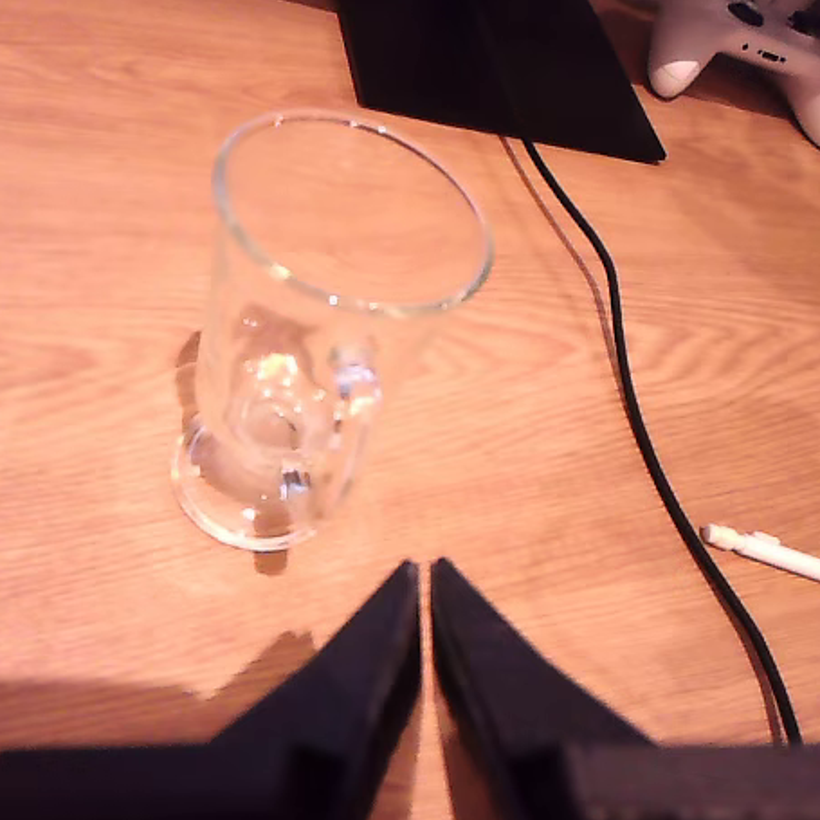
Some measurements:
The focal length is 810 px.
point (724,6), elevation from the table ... 48 mm
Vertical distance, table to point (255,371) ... 81 mm
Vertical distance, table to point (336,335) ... 106 mm
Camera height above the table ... 224 mm
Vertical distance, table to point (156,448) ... 0 mm
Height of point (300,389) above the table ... 85 mm
